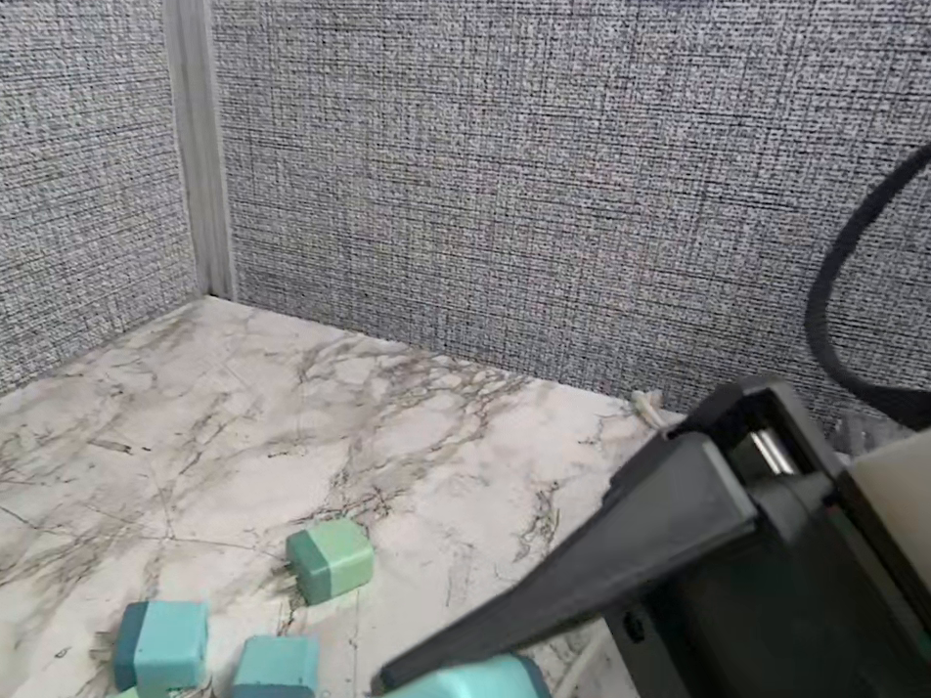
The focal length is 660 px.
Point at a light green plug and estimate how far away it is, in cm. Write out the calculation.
Location: (332, 556)
Opposite edges: (295, 572), (369, 543)
Apparent size = sqrt((369 - 295)^2 + (572 - 543)^2) = 79 px
Physical size: about 4.9 cm
Distance from the camera = focal length * physical size / apparent size = 660 * 4.9 / 79 = 40.9 cm
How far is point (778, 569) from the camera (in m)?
0.131
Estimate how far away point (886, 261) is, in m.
0.549
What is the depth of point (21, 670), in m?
0.366
